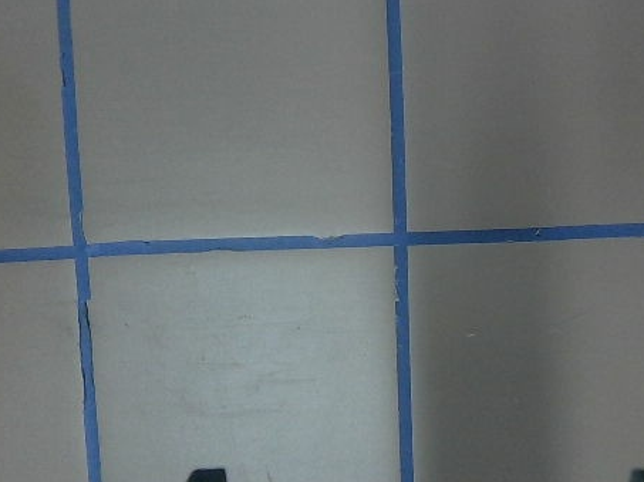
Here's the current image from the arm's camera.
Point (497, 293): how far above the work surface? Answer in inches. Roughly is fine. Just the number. 0
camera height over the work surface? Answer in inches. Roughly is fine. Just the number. 19
